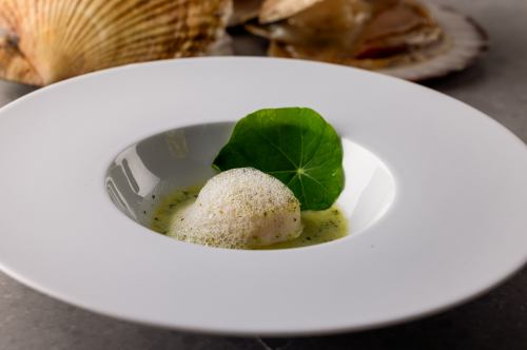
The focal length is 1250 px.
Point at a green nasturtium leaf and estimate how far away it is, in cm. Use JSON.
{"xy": [289, 153], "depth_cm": 58.2}
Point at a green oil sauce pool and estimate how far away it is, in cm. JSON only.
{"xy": [310, 221], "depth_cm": 56.2}
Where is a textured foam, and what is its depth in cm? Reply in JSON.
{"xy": [239, 212], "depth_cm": 52.8}
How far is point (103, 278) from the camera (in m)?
0.450
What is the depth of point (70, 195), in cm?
50.6
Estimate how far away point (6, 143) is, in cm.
54.2
